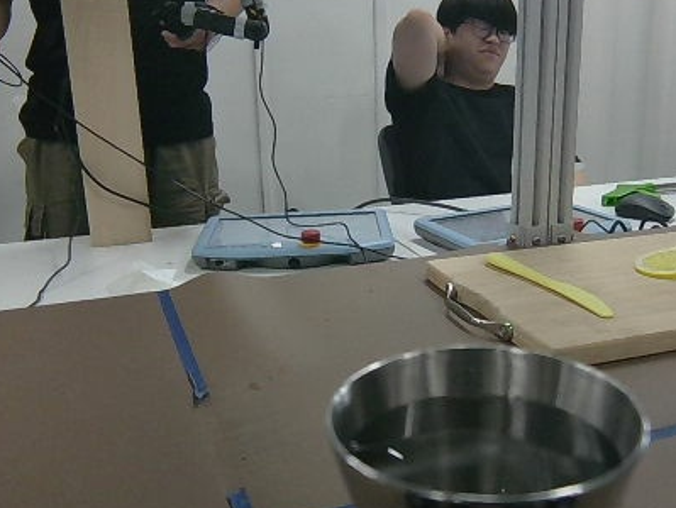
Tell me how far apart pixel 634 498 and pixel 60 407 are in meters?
0.358

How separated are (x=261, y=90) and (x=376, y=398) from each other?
2499 mm

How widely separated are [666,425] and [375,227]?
0.819 m

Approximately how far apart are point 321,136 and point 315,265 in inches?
64.95

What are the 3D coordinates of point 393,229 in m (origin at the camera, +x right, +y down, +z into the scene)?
(0.096, -0.042, 1.346)

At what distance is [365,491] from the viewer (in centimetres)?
16.7

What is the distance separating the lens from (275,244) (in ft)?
3.833

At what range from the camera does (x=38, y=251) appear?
1.304 m

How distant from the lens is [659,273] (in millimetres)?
670

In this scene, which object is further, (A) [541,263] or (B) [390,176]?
(B) [390,176]

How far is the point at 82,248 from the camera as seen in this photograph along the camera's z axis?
1319 mm

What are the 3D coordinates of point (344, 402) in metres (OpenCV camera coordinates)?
(0.002, 0.036, 0.194)

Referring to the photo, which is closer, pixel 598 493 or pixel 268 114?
pixel 598 493

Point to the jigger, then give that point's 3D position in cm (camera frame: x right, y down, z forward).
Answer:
(483, 505), at (2.8, 4.9, 15.1)

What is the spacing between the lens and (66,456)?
0.464m

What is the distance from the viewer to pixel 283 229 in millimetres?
1261

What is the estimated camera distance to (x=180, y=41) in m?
1.484

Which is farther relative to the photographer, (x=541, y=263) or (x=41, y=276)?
(x=41, y=276)
